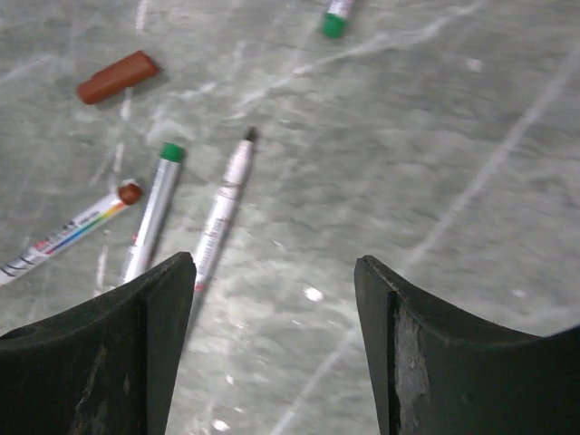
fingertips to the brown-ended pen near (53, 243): 5.4 inches.
